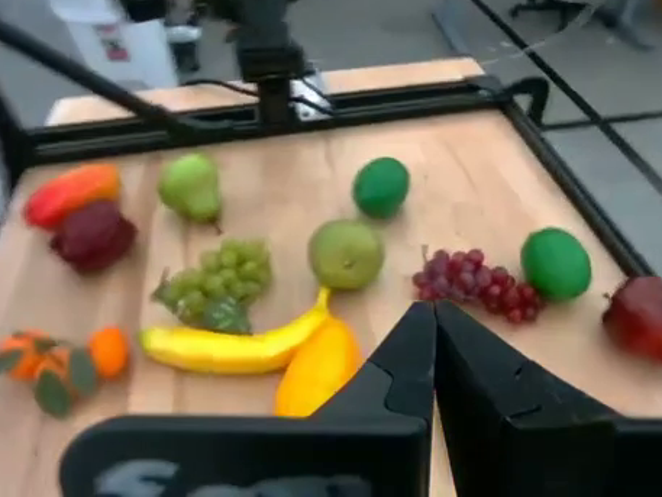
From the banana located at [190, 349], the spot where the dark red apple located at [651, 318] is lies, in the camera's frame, 17 inches to the right, 1 inch up and 0 inches back.
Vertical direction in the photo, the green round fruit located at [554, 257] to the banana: down.
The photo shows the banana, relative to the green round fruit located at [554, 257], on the left.
